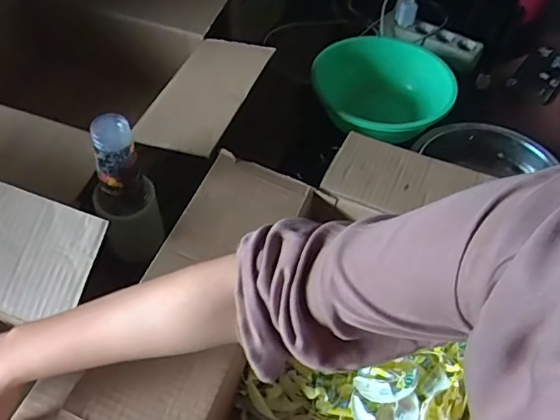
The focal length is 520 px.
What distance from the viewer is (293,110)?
3.090 feet

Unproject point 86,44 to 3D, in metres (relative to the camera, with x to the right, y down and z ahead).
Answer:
(-0.337, -0.290, 0.908)

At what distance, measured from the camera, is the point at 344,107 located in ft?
2.918

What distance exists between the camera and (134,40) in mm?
863

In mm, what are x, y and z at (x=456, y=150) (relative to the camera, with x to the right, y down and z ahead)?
(279, -94, 822)

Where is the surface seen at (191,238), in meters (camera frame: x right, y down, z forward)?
(-0.095, 0.031, 0.560)

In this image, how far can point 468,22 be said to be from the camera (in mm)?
1038

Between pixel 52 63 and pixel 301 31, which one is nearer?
pixel 52 63

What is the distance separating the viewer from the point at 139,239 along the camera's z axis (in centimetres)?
68.6

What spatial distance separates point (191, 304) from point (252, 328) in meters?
0.050

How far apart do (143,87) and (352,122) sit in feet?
1.319

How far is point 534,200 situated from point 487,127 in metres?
0.629

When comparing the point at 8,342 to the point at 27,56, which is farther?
the point at 27,56

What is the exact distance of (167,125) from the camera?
2.204ft

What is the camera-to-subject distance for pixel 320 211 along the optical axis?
2.127ft

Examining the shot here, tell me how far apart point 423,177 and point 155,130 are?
34.9 cm

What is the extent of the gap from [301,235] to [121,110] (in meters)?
0.768

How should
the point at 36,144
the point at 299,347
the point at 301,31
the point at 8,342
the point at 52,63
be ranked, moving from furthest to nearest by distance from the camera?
1. the point at 301,31
2. the point at 52,63
3. the point at 36,144
4. the point at 8,342
5. the point at 299,347

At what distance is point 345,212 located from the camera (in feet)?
2.080

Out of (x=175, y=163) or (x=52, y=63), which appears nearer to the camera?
(x=175, y=163)

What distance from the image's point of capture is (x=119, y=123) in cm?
55.2

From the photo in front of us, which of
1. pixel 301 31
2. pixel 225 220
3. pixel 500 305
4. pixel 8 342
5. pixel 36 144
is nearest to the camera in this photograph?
pixel 500 305

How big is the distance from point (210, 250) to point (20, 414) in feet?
0.750
